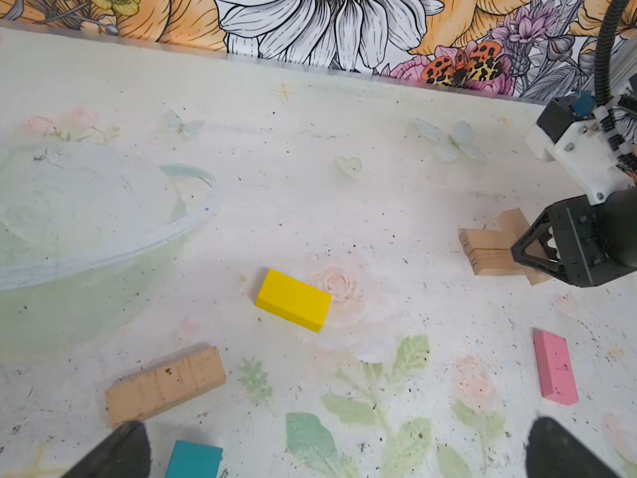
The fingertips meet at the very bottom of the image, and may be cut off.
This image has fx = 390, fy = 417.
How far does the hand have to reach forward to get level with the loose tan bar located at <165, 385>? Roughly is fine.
Along the gripper's pointing direction, the loose tan bar located at <165, 385> lies ahead of the fingertips by 0.14 m.
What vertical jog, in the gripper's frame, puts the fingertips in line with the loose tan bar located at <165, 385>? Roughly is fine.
The up/down offset of the loose tan bar located at <165, 385> from the tool axis, in the gripper frame, is 0.13 m down.
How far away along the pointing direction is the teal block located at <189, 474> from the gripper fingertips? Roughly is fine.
The axial distance from the jaws to the teal block located at <189, 474> is 0.09 m.
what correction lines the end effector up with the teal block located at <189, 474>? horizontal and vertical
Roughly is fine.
Lining the jaws up with the teal block located at <189, 474> requires a translation of 0.09 m left and 0.14 m down.
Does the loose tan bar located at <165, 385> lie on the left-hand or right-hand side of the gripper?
The loose tan bar located at <165, 385> lies to the gripper's left.
